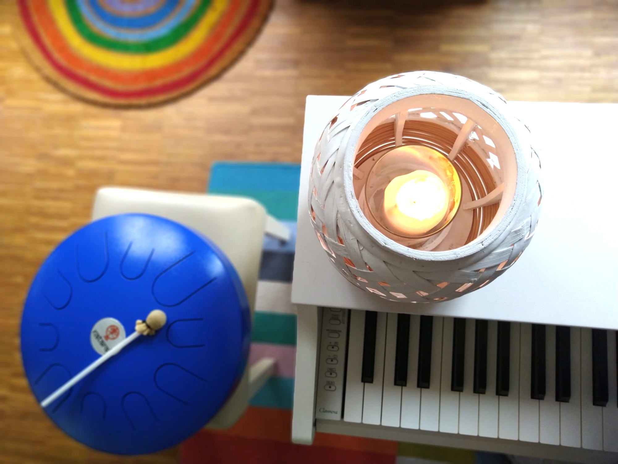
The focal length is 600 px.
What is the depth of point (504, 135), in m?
0.532
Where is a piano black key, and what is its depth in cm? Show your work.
Pixel: (563, 363)
Endpoints: (562, 325), (563, 402)
Apparent size = √((563 - 562)² + (402 - 325)²) = 77 px
True size ≈ 9.5 cm
Depth = focal length · true size / apparent size = 600 · 9.5 / 77 = 74.0 cm
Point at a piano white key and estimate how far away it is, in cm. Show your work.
Pixel: (574, 400)
Endpoints: (569, 444), (576, 327)
Apparent size = √((576 - 569)² + (444 - 327)²) = 117 px
True size ≈ 14.5 cm
Depth = focal length · true size / apparent size = 600 · 14.5 / 117 = 74.4 cm
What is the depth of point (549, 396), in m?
0.753
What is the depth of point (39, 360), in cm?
83.4
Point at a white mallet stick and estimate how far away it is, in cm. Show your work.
Pixel: (139, 330)
Endpoints: (40, 404), (164, 313)
Apparent size = √((164 - 40)² + (404 - 313)²) = 154 px
True size ≈ 19.8 cm
Depth = focal length · true size / apparent size = 600 · 19.8 / 154 = 77.1 cm
